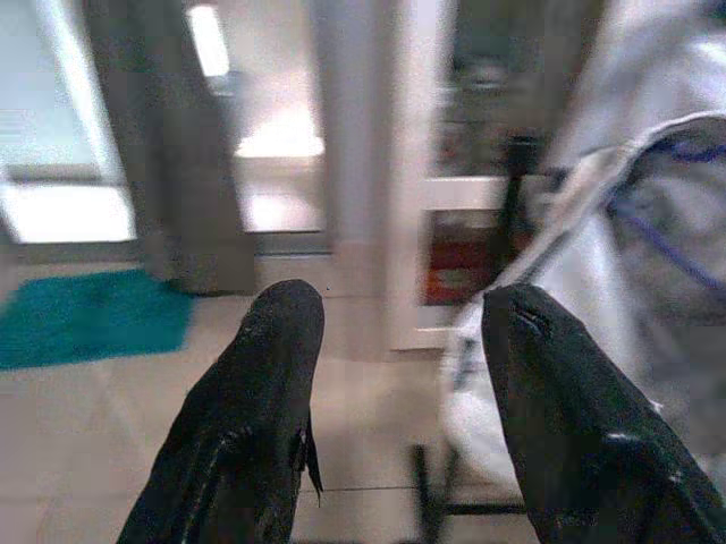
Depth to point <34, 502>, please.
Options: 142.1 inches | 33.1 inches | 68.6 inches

33.1 inches

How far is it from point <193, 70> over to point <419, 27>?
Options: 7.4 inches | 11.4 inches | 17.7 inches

17.7 inches

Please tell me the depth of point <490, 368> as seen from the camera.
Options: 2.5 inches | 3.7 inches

3.7 inches

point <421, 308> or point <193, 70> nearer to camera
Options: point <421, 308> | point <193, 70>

point <193, 70>

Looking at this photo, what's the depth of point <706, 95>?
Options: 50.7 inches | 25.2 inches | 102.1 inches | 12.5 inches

12.5 inches

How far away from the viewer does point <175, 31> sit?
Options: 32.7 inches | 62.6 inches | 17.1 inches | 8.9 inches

32.7 inches

